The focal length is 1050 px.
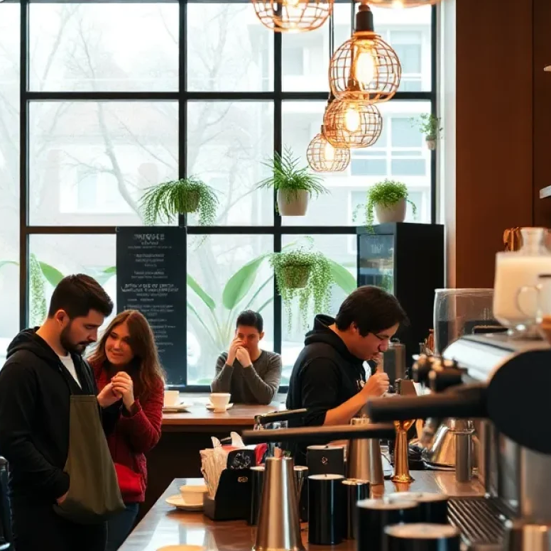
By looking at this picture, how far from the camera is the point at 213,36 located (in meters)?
8.20

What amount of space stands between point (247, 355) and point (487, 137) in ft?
7.18

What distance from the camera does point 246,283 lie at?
815 centimetres

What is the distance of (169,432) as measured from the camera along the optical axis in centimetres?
602

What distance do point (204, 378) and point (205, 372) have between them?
0.15ft

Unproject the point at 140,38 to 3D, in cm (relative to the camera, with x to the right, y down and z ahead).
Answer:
(-105, -184, 819)

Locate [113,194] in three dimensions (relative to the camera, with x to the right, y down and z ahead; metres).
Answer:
(-1.27, -0.64, 8.21)

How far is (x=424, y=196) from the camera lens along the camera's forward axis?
8084 mm

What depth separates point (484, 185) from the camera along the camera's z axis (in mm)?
7047

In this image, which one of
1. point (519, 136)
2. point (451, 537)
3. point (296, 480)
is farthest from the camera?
point (519, 136)

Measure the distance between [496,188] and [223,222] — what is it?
222cm

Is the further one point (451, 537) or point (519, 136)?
point (519, 136)

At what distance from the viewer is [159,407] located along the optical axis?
4249 mm

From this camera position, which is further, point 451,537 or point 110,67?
point 110,67

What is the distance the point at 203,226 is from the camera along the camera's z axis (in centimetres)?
814

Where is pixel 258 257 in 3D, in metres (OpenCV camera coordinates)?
(-0.14, -0.14, 8.15)

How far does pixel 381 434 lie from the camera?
1.84 m

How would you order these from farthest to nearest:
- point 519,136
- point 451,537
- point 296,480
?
point 519,136 → point 296,480 → point 451,537

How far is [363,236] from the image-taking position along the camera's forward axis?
7.65 meters

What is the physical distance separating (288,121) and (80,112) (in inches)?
63.8

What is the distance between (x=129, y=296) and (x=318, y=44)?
8.02 ft

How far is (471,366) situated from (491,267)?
533 cm

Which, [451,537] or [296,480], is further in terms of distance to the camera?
[296,480]
